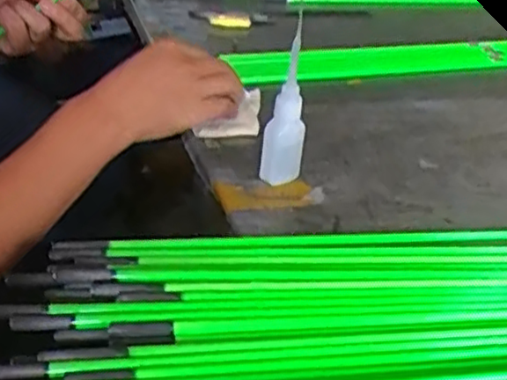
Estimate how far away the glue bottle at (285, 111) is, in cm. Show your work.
Edges: (299, 11), (278, 186)
Actual size ≈ 14.1 cm
Size in pixels = √((299 − 278)² + (186 − 11)²) = 176 px
Focal length ≈ 670 px
Distance = focal length × actual size ÷ size in pixels = 670 × 14.1 ÷ 176 = 53.7 cm
